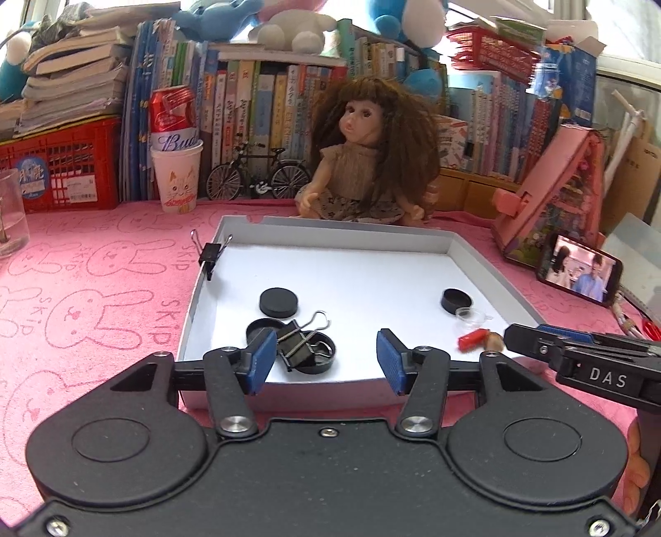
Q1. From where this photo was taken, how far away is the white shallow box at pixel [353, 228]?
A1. 366 mm

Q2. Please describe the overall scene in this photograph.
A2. A shallow white tray holding several small items, including black round pieces and a binder clip, rests on a pink patterned cloth. Behind it are rows of books, a long-haired doll, a miniature bicycle and several plush toys. Dark gripper parts occupy the foreground.

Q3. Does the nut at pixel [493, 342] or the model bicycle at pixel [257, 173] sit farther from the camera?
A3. the model bicycle

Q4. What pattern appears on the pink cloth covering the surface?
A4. Outlined cartoon rabbits

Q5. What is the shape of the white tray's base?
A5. The base of the white tray is rectangular.

